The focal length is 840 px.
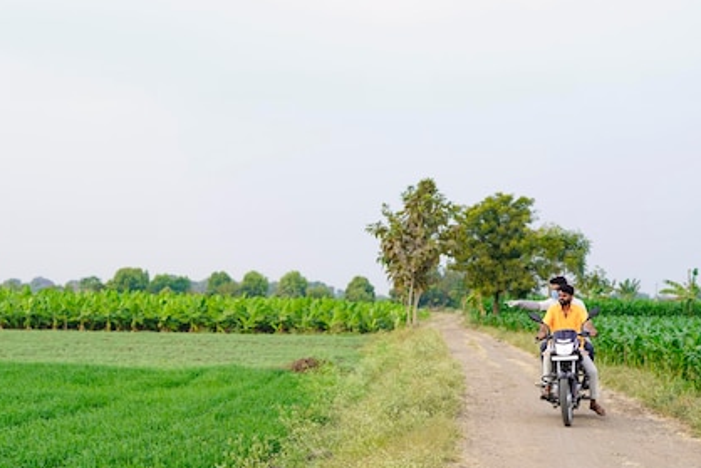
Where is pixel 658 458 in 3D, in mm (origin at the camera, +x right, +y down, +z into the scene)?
(3416, 2504, 9617)

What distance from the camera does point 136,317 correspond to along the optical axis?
4437cm

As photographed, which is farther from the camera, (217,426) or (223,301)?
(223,301)

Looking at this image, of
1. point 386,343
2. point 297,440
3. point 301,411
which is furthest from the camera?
point 386,343

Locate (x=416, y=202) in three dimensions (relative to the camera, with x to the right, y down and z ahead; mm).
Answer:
(3840, -1853, 49299)

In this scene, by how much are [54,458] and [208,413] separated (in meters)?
4.05

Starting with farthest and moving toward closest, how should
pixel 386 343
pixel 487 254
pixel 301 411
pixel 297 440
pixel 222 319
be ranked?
1. pixel 487 254
2. pixel 222 319
3. pixel 386 343
4. pixel 301 411
5. pixel 297 440

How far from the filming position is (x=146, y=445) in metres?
10.2

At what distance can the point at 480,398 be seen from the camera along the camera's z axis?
15.5 metres

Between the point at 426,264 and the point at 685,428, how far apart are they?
36.8m

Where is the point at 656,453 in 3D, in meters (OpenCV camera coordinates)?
(3.52, 2.54, 9.96)

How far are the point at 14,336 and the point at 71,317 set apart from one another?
24.9ft

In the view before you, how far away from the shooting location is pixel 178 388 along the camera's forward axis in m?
17.2

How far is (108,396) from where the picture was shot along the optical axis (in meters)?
15.2

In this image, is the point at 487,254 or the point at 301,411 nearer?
the point at 301,411

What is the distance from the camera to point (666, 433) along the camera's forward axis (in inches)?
459

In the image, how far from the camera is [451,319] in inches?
2980

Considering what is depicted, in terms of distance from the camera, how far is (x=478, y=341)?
3872cm

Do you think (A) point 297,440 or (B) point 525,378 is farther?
(B) point 525,378

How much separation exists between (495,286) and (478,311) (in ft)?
15.3

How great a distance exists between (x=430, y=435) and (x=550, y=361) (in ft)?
10.2

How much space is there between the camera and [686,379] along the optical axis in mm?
17390

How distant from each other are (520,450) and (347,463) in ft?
7.45
